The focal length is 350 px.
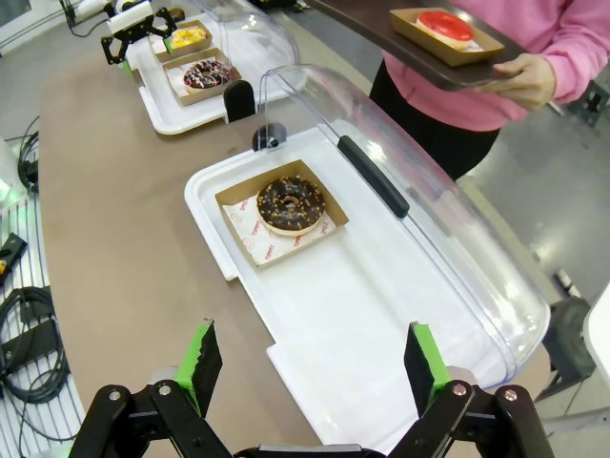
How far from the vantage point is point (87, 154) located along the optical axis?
0.545m

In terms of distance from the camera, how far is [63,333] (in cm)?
38.6

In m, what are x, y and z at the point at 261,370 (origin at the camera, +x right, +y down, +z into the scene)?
(-0.052, 0.160, 0.391)

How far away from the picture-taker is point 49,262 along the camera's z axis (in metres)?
0.435

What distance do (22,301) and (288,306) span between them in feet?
1.822

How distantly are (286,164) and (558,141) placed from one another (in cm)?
260.4

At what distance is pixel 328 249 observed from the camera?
47.3 centimetres

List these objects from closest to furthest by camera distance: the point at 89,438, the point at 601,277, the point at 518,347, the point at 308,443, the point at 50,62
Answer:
1. the point at 89,438
2. the point at 518,347
3. the point at 308,443
4. the point at 601,277
5. the point at 50,62

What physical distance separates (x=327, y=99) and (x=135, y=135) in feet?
1.298

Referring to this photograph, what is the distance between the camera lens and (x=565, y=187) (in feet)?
6.065

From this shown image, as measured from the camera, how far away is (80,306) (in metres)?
0.408

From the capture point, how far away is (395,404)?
37.1 cm

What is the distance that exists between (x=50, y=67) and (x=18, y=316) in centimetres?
278.3

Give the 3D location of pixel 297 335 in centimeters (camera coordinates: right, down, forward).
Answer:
(-0.9, 11.9, 40.8)

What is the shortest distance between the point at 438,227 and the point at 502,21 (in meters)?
0.408

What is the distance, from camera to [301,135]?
54.8cm

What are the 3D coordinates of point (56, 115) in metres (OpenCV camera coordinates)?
(-0.556, -0.270, 0.599)

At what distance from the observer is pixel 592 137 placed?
2.211 metres

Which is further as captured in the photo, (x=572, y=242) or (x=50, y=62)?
(x=50, y=62)

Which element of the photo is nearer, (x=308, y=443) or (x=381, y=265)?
(x=308, y=443)

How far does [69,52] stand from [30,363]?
3.030 metres

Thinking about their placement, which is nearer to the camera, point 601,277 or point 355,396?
point 355,396

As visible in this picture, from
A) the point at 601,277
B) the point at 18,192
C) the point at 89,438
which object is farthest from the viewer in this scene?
the point at 601,277
